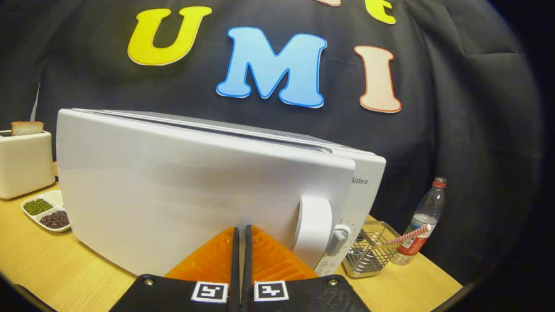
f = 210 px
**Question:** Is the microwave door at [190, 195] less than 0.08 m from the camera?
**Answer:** No.

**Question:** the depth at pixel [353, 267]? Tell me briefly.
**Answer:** Maybe 0.274 m.

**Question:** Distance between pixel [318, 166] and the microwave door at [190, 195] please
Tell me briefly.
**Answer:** The distance is about 0.096 m.

